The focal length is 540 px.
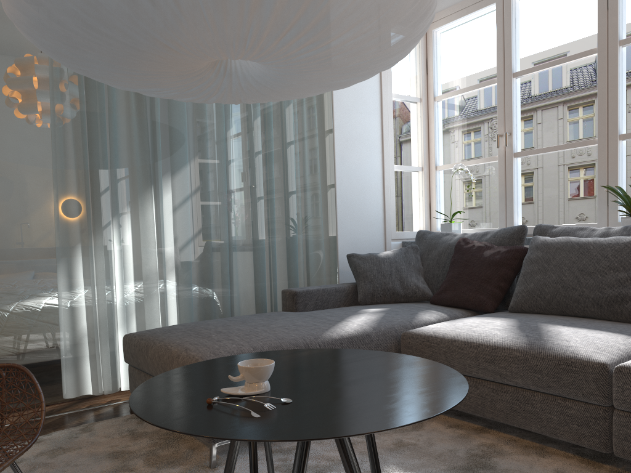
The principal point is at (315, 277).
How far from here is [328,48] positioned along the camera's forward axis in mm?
1770

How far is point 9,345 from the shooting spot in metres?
2.62

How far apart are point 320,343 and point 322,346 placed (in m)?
0.02

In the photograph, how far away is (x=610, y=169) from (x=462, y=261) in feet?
3.43

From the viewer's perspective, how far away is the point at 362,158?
154 inches

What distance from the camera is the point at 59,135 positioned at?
273 centimetres

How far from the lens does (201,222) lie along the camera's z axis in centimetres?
319

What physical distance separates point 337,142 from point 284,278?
3.38 feet

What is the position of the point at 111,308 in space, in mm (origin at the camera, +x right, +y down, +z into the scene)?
(-1087, 167, 2900)

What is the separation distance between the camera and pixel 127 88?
2.20 m

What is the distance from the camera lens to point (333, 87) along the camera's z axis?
225cm

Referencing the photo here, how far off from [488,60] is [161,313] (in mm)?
29821

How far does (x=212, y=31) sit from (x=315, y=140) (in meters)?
2.09

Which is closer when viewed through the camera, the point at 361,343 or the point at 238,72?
the point at 238,72

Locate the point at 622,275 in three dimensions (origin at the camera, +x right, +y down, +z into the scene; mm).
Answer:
(1336, -8, 2375)

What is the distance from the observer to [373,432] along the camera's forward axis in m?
1.02

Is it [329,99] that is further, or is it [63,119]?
[329,99]

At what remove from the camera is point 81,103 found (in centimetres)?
278

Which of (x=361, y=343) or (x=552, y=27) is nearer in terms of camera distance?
(x=361, y=343)

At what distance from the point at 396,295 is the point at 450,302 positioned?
1.20 feet

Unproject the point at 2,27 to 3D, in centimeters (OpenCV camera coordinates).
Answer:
(-147, -118, 257)

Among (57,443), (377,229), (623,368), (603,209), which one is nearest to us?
(623,368)

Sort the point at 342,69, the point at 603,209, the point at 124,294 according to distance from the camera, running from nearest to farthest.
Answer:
the point at 342,69, the point at 124,294, the point at 603,209
